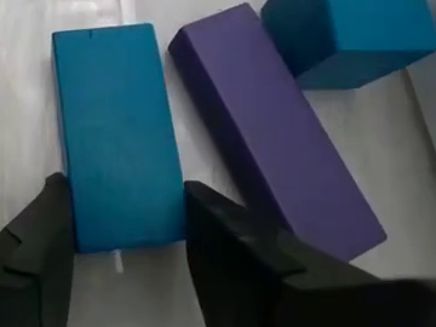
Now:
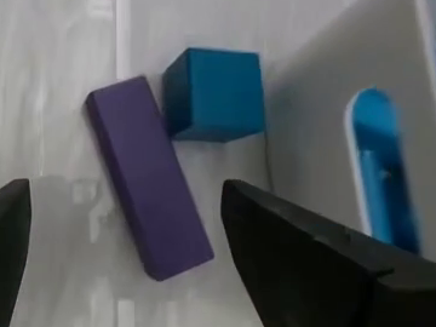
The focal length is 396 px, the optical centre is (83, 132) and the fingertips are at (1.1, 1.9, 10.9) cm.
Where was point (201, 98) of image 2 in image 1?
[344, 17]
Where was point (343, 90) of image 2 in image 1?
out of view
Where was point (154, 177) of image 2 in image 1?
[284, 134]
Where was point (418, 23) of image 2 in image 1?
out of view
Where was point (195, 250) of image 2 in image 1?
[362, 229]
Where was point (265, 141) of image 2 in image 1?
[406, 79]
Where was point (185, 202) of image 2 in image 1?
[335, 166]
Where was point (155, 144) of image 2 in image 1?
[280, 88]
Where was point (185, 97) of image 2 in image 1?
[320, 18]
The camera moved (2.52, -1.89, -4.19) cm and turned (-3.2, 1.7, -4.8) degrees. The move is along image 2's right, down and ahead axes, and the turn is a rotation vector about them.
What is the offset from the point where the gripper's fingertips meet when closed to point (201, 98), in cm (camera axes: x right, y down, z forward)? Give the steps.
Same point in image 1: (344, 17)
Lens distortion: small
Corrected for the turn = (344, 17) rotated by (3.2, -1.7, 4.8) degrees = (341, 17)
Disparity in x = 341 - 201 = 140 px
Pixels from centre = 341 - 83 = 258 px
Depth = (focal length · move right - pixels from centre · move ahead) / disparity = (396 · 2.52 - 258 · (-4.19)) / 140 = (997.92 - (-1081.02)) / 140 = 2078.94 / 140 = 14.8 cm
Right of the camera = (x - centre x) · depth / focal length = (201 - 83) · 14.8 / 396 = 4.4 cm
Down from the camera = (y - centre y) · depth / focal length = (98 - 132) · 14.8 / 396 = -1.3 cm
Offset = (right, down, depth) - fingertips = (4.4, -1.3, 14.8) - (1.1, 1.9, 10.9) = (3.3, -3.2, 3.9) cm
If I closed now, would that point be between the fingertips? no
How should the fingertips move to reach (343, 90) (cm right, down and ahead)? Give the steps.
Same point in image 1: out of view, so can't triangulate
Estimated depth ≈ 12.5 cm
Right of the camera = (x - centre x) · depth / focal length = (343 - 83) · 12.5 / 396 = 8.2 cm
Down from the camera = (y - centre y) · depth / focal length = (90 - 132) · 12.5 / 396 = -1.3 cm
Offset = (right, down, depth) - fingertips = (8.2, -1.3, 12.5) - (1.1, 1.9, 10.9) = (7.1, -3.2, 1.6) cm
If I closed now, would that point be between the fingertips? no
